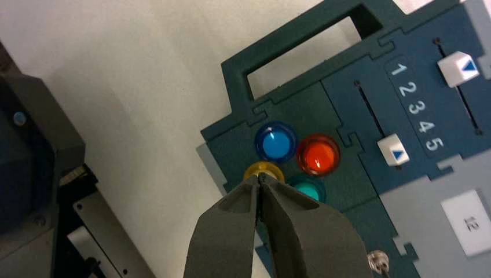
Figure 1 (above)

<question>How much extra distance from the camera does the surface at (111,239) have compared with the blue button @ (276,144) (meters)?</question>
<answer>0.145 m</answer>
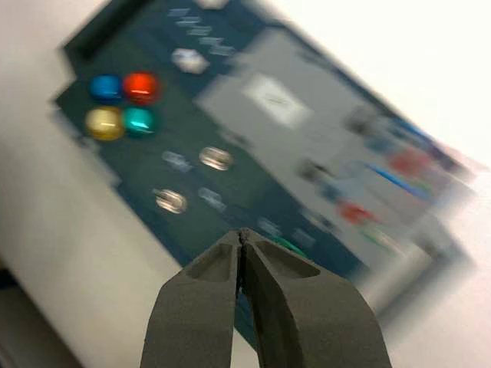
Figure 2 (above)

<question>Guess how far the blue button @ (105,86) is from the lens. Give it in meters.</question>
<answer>0.294 m</answer>
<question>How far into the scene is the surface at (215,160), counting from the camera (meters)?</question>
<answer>0.287 m</answer>
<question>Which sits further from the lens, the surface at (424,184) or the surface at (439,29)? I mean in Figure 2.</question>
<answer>the surface at (439,29)</answer>
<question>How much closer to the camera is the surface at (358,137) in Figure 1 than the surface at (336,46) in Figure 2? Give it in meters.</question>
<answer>0.198 m</answer>
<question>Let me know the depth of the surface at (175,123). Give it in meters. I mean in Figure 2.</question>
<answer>0.295 m</answer>
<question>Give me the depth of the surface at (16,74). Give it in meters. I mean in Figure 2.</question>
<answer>0.407 m</answer>
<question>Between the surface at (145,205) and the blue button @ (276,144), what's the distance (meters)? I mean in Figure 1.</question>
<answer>0.216 m</answer>
